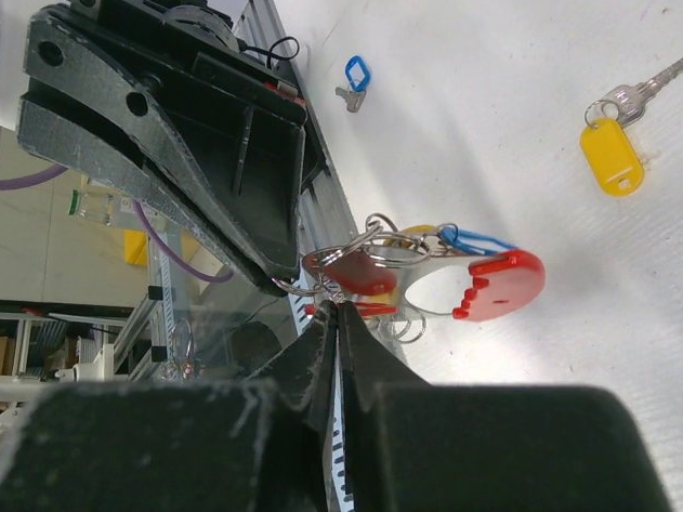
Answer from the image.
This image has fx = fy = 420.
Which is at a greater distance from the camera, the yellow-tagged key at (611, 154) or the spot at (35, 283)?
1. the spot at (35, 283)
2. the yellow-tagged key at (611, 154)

1.

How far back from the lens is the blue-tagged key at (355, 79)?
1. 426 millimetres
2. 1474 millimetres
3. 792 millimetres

1.

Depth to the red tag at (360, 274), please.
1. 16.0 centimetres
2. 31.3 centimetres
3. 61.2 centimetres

1.

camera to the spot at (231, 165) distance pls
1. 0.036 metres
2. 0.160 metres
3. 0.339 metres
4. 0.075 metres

2.

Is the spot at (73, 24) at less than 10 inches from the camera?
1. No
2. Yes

2.

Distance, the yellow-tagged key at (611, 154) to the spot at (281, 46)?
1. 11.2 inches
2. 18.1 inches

2.

